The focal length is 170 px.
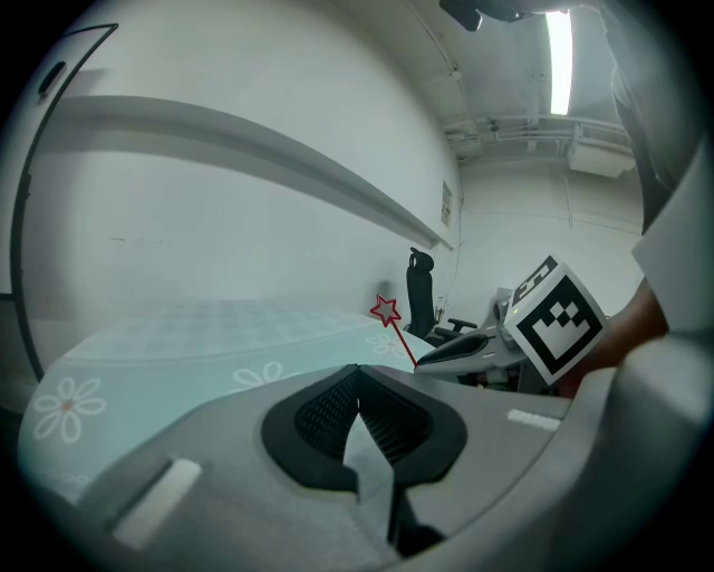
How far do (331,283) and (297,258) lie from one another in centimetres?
28.6

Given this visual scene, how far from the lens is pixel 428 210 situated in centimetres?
158.2

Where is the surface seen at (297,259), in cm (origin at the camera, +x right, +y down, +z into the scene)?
(-31.7, -12.8, 86.1)

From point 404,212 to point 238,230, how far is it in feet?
4.056

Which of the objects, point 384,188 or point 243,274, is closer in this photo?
point 243,274

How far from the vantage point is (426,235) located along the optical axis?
1.948 meters

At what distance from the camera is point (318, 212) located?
898 mm

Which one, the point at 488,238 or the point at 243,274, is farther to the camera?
the point at 488,238

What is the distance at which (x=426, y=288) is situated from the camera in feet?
4.223

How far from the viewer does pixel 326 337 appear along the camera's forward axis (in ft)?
1.620

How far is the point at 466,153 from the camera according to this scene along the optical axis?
2033 mm

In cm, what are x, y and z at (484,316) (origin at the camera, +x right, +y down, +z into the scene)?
(191.8, 49.4, 215.2)

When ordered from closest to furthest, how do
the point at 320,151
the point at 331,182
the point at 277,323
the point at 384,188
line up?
the point at 277,323, the point at 320,151, the point at 331,182, the point at 384,188

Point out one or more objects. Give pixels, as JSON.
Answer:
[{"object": "star stick", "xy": [387, 311]}]

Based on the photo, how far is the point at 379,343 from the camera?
51.1 cm

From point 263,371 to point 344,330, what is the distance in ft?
1.039

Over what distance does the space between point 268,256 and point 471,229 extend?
2860 mm

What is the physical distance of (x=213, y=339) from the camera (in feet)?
1.139
